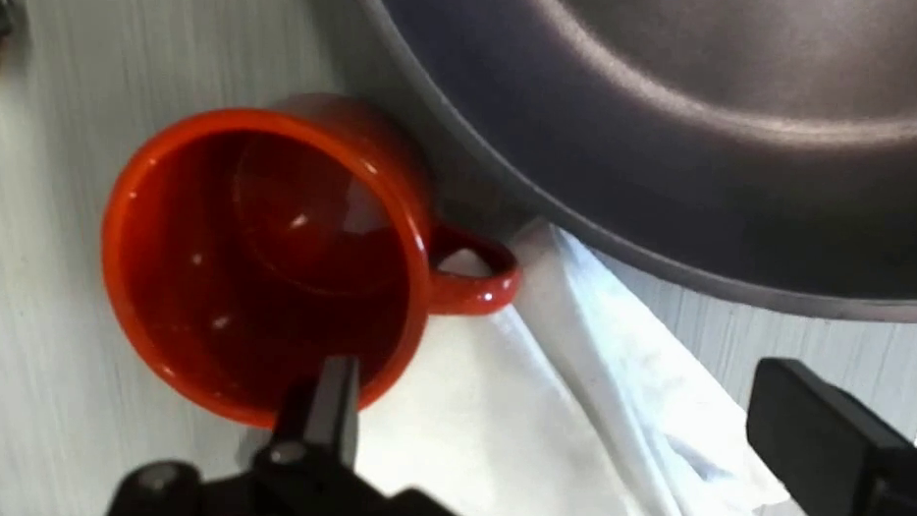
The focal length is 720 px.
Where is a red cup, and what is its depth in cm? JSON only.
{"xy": [276, 242], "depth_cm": 27.5}
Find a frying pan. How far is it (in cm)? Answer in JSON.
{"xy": [755, 106], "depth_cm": 22.6}
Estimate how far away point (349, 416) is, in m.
0.134
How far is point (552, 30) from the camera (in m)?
0.223
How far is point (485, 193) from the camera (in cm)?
25.6
